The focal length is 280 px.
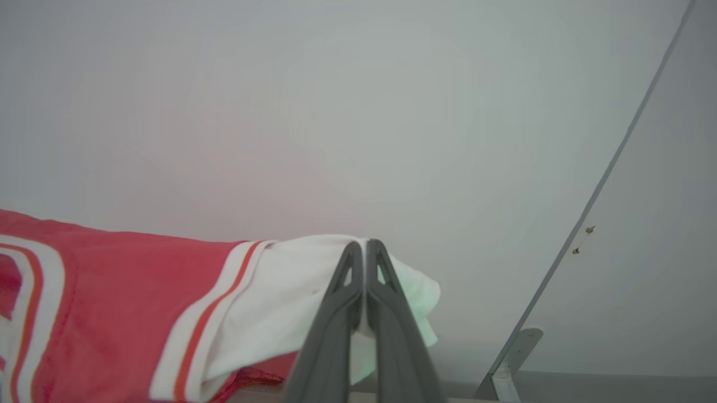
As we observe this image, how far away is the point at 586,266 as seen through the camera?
369 mm

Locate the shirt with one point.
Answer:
[112,302]

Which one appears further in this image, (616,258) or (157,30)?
(616,258)

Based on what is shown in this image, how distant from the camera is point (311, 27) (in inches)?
10.47

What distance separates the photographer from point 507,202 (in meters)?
0.299

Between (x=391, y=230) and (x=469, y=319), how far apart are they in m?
0.187

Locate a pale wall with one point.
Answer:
[359,112]

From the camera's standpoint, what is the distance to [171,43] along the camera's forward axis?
10.69 inches

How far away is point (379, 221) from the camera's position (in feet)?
0.956

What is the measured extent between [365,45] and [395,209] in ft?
0.545

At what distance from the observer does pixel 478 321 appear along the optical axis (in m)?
0.374

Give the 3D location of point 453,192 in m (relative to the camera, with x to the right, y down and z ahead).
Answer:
(0.100, -0.009, 0.283)

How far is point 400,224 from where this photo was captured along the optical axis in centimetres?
29.1

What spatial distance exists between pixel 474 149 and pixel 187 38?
0.318m

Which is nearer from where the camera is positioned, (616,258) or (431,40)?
(431,40)

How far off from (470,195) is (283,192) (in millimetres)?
206

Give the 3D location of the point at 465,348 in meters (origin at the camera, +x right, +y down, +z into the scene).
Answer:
(0.163, 0.219, 0.408)

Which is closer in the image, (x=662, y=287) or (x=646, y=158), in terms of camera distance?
(x=646, y=158)

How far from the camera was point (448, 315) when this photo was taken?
0.365 m
